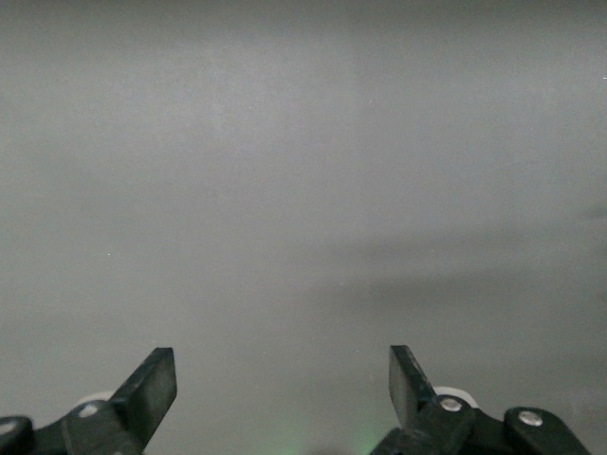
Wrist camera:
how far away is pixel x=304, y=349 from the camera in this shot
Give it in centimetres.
The depth is 63.6 centimetres.
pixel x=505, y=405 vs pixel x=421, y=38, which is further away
Pixel x=505, y=405 is farther.
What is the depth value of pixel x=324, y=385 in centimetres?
Roughly 64.9 centimetres.
